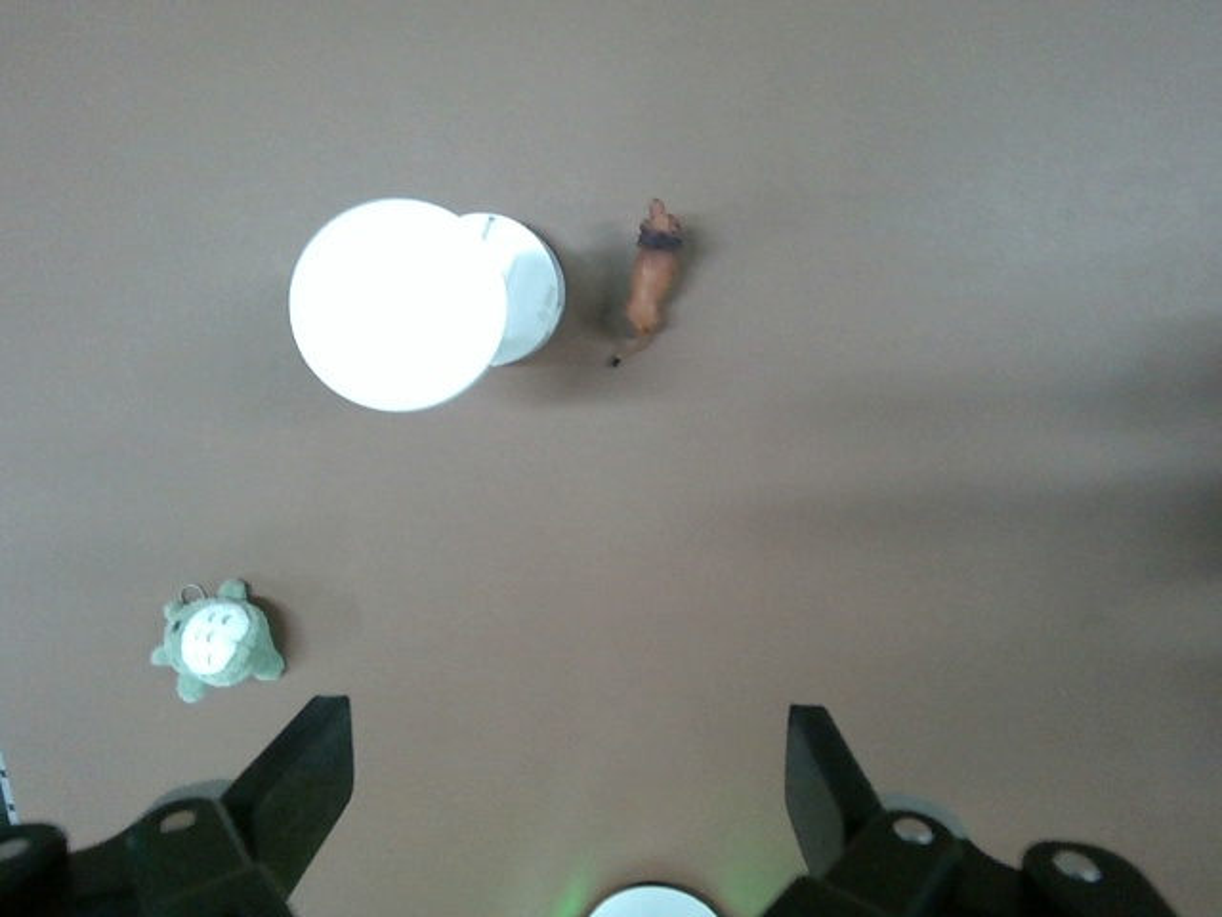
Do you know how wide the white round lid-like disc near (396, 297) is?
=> 4.5 inches
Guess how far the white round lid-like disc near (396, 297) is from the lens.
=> 15.6 inches
